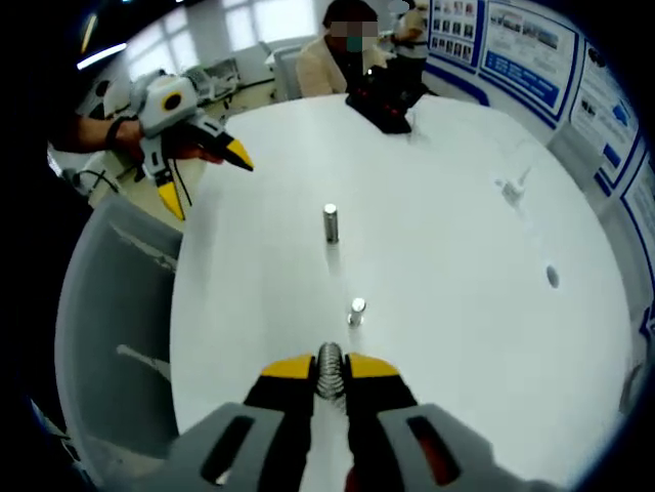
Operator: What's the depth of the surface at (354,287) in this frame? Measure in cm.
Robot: Around 23.7 centimetres
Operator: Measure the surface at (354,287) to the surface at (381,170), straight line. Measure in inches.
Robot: Around 8.2 inches
